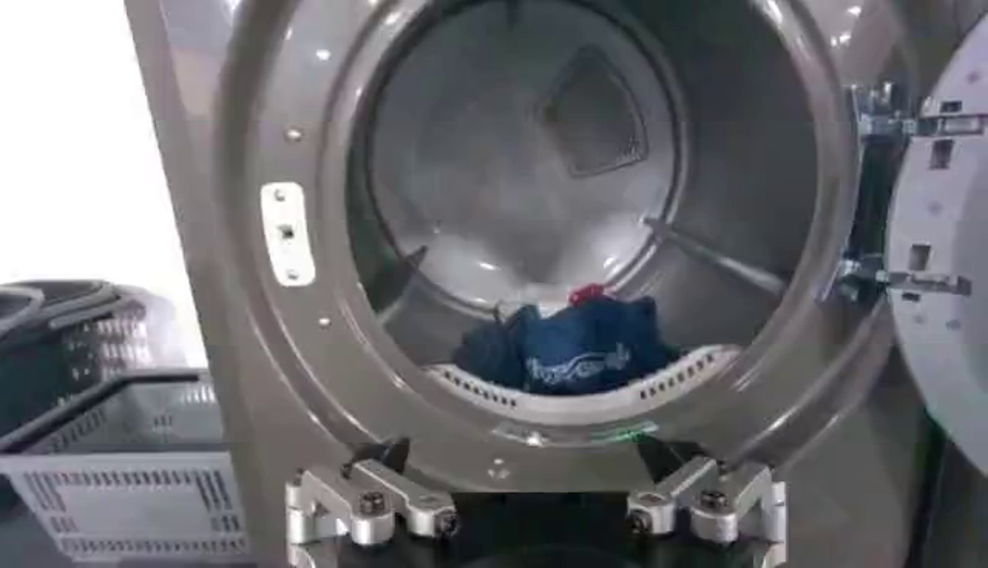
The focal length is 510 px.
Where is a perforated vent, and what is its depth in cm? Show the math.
Location: (588, 111)
Edges: (565, 70), (619, 166)
Apparent size = √((619 - 565)² + (166 - 70)²) = 110 px
Real size ≈ 2.8 cm
Distance = focal length × real size / apparent size = 510 × 2.8 / 110 = 13.0 cm
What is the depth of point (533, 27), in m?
0.124
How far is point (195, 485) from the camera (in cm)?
9.7
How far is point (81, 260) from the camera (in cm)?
14.8
